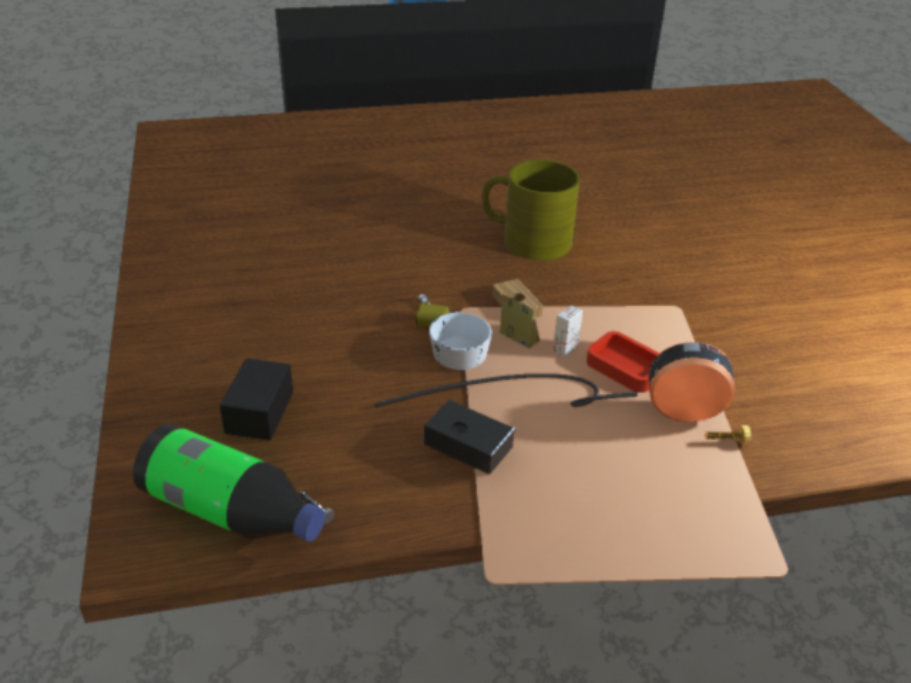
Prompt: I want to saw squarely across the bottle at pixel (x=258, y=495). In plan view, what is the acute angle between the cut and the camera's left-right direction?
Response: approx. 65°

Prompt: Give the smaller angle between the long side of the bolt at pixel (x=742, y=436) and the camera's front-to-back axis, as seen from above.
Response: approx. 86°

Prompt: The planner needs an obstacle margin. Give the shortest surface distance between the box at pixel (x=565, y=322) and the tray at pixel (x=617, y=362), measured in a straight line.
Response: approx. 0.02 meters

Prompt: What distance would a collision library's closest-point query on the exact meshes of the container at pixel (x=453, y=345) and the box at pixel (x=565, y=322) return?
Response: approx. 0.07 meters

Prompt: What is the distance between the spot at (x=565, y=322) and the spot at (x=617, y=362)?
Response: approx. 0.08 meters

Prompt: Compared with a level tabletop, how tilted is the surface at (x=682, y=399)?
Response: approx. 90°

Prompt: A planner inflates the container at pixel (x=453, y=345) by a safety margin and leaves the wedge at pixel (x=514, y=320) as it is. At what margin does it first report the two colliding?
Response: approx. 0.03 meters

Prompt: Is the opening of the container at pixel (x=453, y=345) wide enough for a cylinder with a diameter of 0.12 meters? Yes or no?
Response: no

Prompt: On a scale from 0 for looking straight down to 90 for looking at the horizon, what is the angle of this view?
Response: approx. 52°

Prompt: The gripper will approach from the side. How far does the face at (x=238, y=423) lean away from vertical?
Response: approx. 0°

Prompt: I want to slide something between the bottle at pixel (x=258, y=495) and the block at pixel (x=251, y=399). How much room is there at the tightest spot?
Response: approx. 0.05 meters

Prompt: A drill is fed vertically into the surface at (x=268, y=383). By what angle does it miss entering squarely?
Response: approx. 0°

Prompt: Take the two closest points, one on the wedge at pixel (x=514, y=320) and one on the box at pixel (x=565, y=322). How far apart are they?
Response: approx. 0.02 meters

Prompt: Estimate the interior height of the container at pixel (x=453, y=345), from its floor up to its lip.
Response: approx. 0.03 meters

